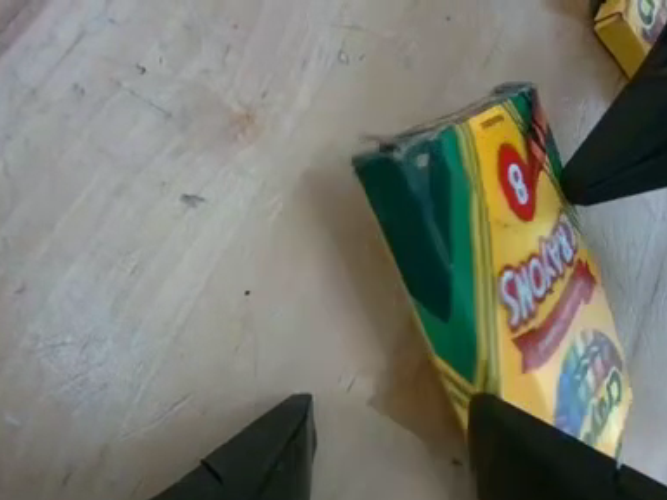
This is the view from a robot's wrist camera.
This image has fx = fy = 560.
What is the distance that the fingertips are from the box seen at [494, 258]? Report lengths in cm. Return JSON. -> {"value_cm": 3.9}
